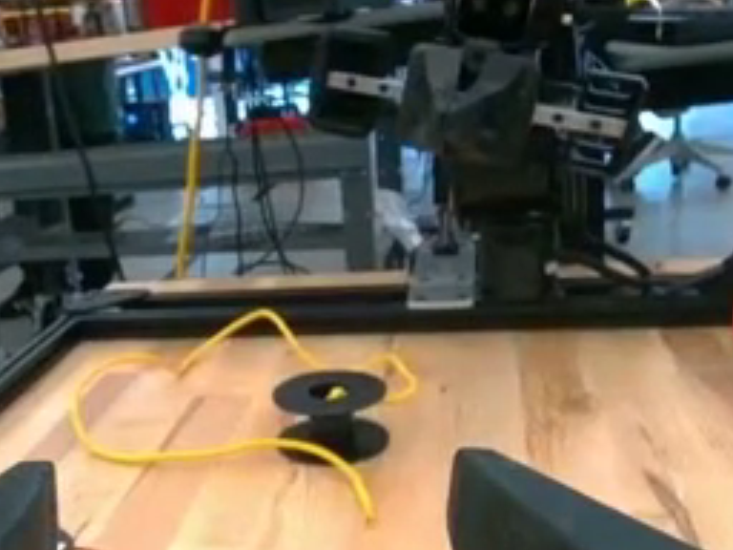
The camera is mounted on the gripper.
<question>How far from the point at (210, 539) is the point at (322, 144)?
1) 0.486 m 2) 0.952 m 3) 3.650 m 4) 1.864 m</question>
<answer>4) 1.864 m</answer>
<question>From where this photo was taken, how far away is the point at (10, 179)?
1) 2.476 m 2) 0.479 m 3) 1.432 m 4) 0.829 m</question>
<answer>1) 2.476 m</answer>
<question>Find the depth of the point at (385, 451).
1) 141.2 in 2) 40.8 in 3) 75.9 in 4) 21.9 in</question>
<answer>4) 21.9 in</answer>
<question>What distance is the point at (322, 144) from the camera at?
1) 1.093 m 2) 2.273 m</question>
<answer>2) 2.273 m</answer>
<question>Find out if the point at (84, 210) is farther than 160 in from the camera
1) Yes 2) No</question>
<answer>2) No</answer>
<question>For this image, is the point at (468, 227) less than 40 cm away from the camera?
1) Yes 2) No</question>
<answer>2) No</answer>
